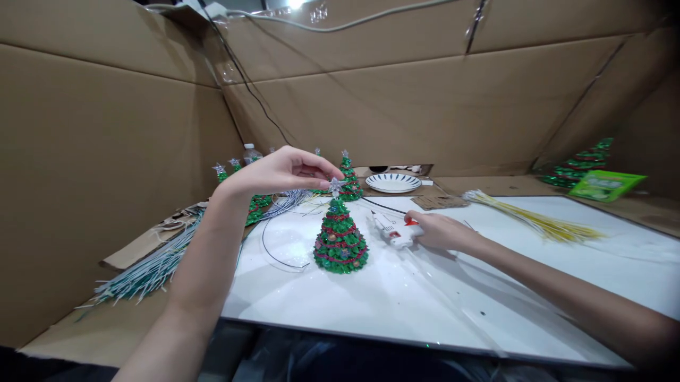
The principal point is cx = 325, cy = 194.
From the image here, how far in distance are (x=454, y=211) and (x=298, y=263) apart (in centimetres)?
40.7

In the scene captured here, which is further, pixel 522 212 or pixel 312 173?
pixel 522 212

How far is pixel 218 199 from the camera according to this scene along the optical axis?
0.18 m

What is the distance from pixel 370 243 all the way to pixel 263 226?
0.27 metres

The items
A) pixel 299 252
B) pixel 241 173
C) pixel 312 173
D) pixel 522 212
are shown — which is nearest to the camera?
pixel 241 173

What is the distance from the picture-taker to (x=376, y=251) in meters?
0.32

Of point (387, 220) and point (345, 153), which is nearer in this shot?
point (387, 220)

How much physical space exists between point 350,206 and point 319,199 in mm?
110

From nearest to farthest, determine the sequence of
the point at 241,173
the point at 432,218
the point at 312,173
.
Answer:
the point at 241,173 → the point at 312,173 → the point at 432,218

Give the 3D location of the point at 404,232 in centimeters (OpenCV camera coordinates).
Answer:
(14.9, 9.5, 31.4)

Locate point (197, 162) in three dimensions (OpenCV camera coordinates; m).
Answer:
(-0.357, -0.118, 0.467)

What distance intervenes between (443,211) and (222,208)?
1.571ft

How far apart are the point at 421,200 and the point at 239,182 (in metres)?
0.48

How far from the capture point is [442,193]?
513 mm

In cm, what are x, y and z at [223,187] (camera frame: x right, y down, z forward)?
(-10.6, -1.0, 17.5)

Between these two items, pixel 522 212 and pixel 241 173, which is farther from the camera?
pixel 522 212

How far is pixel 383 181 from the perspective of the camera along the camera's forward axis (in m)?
0.61

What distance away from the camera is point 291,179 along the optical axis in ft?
0.60

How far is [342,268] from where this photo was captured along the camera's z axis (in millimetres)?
278

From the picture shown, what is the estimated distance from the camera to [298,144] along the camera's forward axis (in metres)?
0.64

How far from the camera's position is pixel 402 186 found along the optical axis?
0.57m

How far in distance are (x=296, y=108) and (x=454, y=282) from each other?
0.72 meters

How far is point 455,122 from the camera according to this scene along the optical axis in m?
0.56
